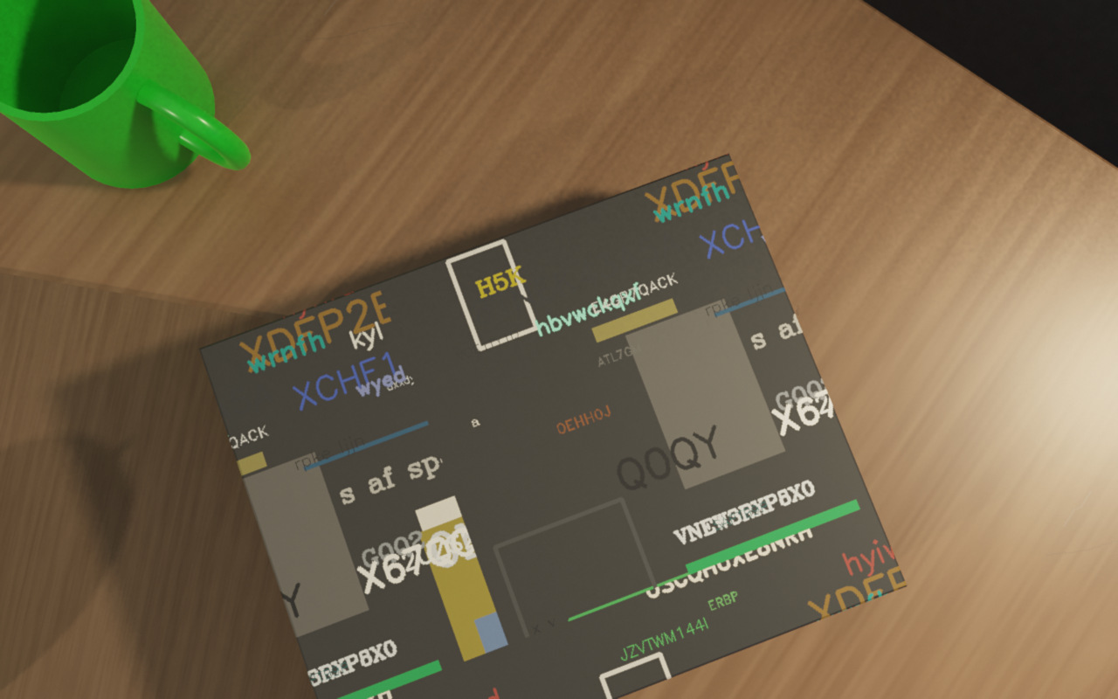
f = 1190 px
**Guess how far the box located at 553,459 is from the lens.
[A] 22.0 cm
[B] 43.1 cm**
[B] 43.1 cm

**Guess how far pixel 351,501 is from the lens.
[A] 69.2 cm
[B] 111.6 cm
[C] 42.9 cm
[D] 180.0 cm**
[C] 42.9 cm

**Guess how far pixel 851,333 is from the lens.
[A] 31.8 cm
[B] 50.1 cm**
[B] 50.1 cm

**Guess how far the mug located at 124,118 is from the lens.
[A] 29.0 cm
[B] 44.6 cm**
[B] 44.6 cm

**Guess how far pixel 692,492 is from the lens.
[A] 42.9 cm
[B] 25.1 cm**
[A] 42.9 cm

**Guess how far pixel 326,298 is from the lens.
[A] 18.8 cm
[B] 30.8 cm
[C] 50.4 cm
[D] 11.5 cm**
[C] 50.4 cm

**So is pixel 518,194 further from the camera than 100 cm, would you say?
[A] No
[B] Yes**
[A] No

